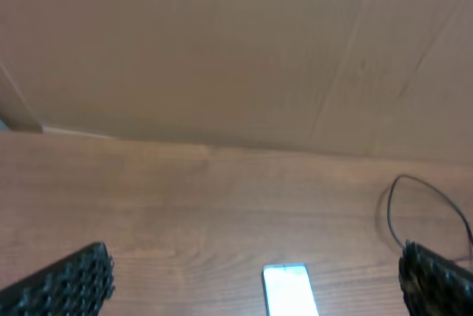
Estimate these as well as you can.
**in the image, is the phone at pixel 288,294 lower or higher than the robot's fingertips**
Lower

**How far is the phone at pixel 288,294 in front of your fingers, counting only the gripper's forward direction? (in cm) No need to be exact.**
Roughly 23 cm

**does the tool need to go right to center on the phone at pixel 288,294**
Yes

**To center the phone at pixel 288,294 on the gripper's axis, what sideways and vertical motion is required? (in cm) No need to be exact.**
Right: 6 cm; down: 31 cm

